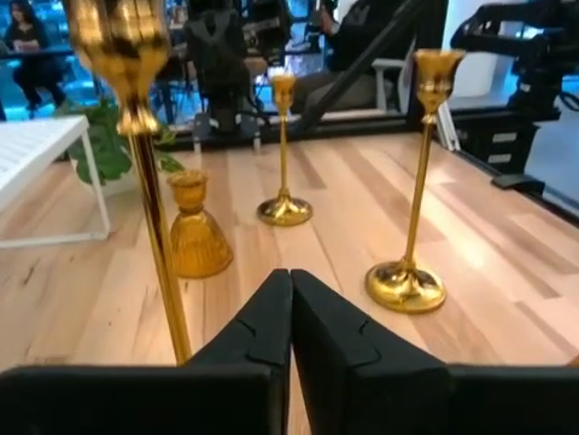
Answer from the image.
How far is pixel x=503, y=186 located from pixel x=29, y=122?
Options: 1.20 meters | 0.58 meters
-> 0.58 meters
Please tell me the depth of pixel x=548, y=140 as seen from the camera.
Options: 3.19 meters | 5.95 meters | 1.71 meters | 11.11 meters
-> 3.19 meters
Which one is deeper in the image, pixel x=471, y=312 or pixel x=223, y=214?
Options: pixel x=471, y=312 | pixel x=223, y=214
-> pixel x=223, y=214
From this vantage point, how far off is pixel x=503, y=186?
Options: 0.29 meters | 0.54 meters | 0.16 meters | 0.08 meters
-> 0.54 meters
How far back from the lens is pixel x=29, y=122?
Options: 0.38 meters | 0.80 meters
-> 0.38 meters
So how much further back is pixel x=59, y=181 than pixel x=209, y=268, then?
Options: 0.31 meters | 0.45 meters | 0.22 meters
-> 0.22 meters
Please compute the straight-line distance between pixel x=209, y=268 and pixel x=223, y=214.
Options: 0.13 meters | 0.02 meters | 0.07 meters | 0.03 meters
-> 0.13 meters
